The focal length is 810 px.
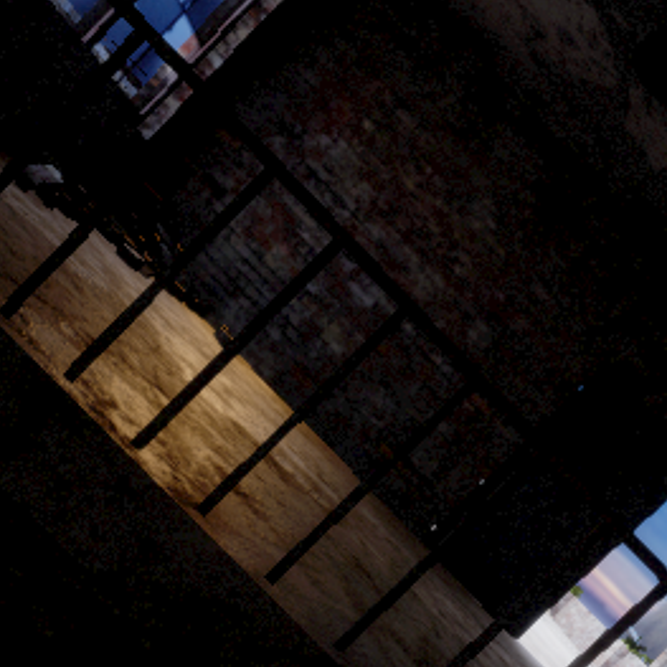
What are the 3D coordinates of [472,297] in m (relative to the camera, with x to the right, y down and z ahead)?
(1.22, -0.26, 7.12)

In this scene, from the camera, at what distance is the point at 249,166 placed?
7287 millimetres

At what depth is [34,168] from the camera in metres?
4.63

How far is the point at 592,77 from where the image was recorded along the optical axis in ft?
19.7

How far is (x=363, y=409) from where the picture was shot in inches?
279

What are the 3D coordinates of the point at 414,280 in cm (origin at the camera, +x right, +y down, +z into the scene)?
(72, -40, 715)

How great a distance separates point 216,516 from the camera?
232 cm

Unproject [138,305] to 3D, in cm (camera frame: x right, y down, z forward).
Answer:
(-52, -6, 225)

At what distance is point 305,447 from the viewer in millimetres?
5591

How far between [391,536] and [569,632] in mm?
14983

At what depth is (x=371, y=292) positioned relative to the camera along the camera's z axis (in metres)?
7.16

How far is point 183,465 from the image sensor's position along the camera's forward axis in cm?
250

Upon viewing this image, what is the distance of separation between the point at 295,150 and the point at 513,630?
4.51 metres

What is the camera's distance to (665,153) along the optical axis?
5.88 metres
